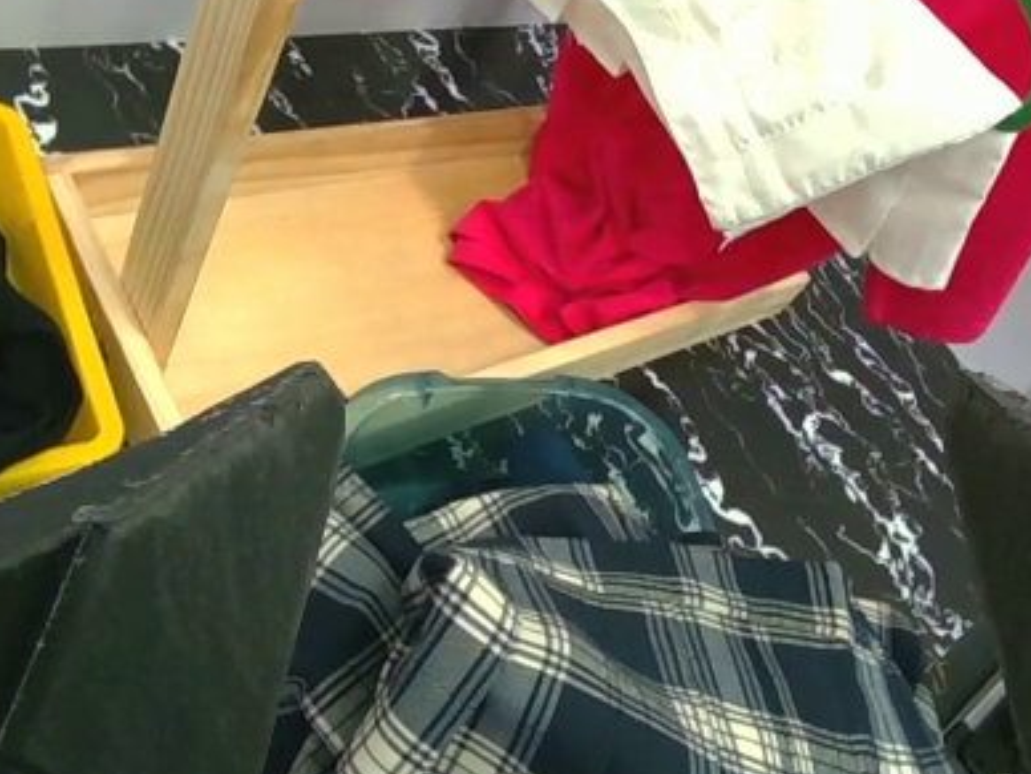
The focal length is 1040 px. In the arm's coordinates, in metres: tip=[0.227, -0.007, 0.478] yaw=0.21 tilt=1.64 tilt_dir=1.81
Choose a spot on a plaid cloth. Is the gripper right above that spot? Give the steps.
Plaid cloth: at (546, 698)
Spot straight below the gripper: below the picture
Gap right in the picture ≈ 0.098 m
Gap up in the picture ≈ 0.075 m
Picture right, in the arm's axes = (cos(yaw), sin(yaw)) = (cos(0.21), sin(0.21)) = (0.978, 0.208)
Picture up, in the arm's axes = (-sin(yaw), cos(yaw)) = (-0.208, 0.978)
Move = gap right × picture right + gap up × picture up = 0.098 × (0.978, 0.208) + 0.075 × (-0.208, 0.978) = (0.080, 0.094) m
Goal = tip + move = (0.227, -0.007) + (0.080, 0.094) = (0.307, 0.087) m
Distance to move = √(0.080² + 0.094²) = 0.123 m
Lined up (within 0.02 m)? 0.123 ≥ 0.02, so no
